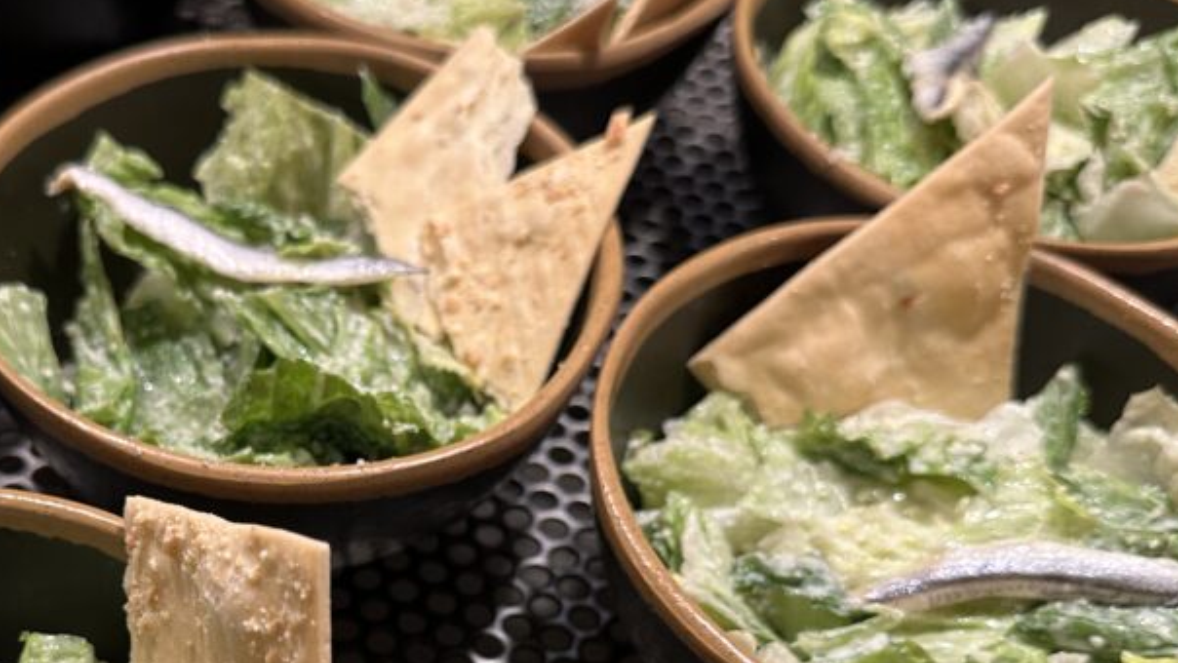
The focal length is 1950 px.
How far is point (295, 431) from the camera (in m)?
0.331
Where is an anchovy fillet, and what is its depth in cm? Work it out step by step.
Location: (217, 244)
Opposite edges: (49, 184), (422, 272)
Apparent size = √((422 − 49)² + (272 − 184)²) = 383 px
True size ≈ 6.9 cm
Depth = focal length × true size ÷ apparent size = 1950 × 6.9 ÷ 383 = 35.1 cm
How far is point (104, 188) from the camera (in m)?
0.352
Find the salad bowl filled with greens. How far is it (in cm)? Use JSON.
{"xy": [291, 273], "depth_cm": 34.8}
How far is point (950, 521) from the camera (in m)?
0.338
